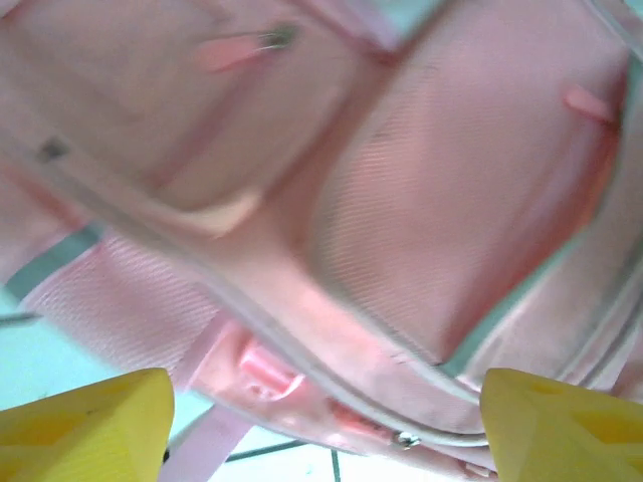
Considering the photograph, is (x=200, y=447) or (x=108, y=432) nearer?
(x=108, y=432)

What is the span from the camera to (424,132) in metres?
0.179

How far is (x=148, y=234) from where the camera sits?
0.533 ft

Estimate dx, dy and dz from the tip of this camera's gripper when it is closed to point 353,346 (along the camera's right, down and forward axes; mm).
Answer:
(13, 10, 76)

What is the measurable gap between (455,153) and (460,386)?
104 mm

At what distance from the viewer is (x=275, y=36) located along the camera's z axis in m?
0.182

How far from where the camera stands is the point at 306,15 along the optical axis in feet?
0.616

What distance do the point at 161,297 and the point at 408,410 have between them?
0.130 meters

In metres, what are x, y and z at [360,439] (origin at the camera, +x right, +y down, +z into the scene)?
(0.020, 0.097, 0.196)

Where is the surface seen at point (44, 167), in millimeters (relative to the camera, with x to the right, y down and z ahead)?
(-117, -32, 167)

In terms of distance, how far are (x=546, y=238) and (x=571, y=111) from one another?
76 millimetres

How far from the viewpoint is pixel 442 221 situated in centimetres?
17.6

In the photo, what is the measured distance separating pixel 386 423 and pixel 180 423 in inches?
5.00

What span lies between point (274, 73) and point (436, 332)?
0.134 metres

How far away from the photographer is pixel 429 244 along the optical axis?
17.2 centimetres

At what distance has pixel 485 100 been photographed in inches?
7.77

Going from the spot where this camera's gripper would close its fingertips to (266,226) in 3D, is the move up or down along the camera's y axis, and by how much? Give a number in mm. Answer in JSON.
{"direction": "up", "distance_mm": 41}

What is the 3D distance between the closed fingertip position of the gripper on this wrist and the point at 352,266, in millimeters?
71

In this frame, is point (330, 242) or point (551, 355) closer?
point (330, 242)

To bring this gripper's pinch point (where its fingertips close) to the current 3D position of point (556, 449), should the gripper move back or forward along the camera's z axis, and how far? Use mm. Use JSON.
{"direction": "back", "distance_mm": 26}

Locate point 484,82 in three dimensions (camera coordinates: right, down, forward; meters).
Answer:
(0.083, -0.081, 0.199)

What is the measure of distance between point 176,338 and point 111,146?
95 mm

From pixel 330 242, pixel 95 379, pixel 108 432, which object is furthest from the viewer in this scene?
pixel 95 379

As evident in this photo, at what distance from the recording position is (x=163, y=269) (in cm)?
19.8

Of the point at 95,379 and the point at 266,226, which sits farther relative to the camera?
the point at 95,379

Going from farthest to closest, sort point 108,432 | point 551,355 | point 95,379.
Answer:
point 95,379
point 551,355
point 108,432

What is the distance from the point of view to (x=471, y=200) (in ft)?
0.604
